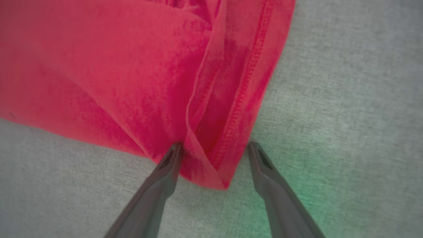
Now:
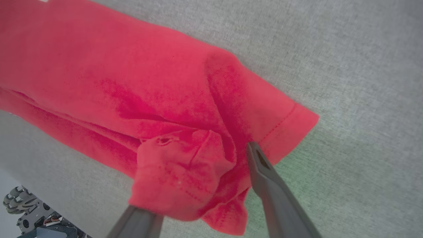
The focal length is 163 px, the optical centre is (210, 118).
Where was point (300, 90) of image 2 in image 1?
[284, 123]
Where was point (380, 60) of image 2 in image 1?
[376, 69]
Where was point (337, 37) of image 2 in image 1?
[318, 50]
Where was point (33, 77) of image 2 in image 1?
out of view
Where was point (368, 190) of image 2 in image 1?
[387, 229]
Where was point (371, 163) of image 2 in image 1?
[386, 197]
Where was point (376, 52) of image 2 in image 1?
[370, 59]
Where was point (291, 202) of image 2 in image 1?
on the gripper
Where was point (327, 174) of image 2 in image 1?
[335, 218]
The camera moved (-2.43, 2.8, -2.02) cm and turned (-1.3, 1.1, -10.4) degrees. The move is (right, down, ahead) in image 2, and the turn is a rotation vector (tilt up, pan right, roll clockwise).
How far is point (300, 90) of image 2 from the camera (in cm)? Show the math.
In image 1: (284, 123)
Lens distortion: small
Without the rotation = (284, 123) rotated by (1.3, -1.1, 10.4) degrees = (278, 132)
Parallax in y = 132 - 90 = 42 px
Pixels from centre = 132 - 118 = 14 px
Depth = (focal length * move down - pixels from centre * move ahead) / parallax = (163 * 2.8 - 14 * (-2.02)) / 42 = (456.4 - (-28.28)) / 42 = 484.68 / 42 = 11.5 cm
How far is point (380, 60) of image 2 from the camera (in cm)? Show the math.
In image 1: (376, 69)
Lens distortion: too large to triangulate
Estimated depth ~ 10.8 cm
